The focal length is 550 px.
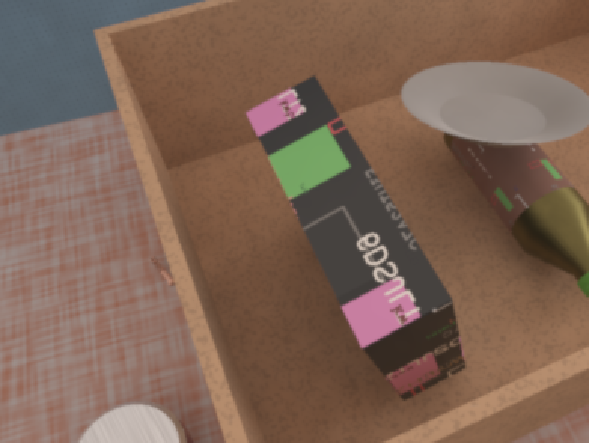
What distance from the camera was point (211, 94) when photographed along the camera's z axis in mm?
552

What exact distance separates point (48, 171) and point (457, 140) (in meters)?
0.433

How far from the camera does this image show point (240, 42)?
520mm

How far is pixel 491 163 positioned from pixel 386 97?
183 millimetres

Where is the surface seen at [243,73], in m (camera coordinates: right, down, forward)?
(-0.048, -0.142, 0.546)

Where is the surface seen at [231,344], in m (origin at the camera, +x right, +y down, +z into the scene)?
(-0.055, 0.108, 0.483)

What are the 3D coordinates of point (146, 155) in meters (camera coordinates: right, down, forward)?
(-0.100, -0.044, 0.390)

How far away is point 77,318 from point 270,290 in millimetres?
176

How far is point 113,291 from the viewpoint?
52.9cm

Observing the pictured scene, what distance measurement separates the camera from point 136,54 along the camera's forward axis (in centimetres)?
49.4

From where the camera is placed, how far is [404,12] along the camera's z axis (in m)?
0.559

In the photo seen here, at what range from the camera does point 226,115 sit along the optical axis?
0.579 m

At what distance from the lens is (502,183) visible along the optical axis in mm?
492

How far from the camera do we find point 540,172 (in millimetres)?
476

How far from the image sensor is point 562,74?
645 mm
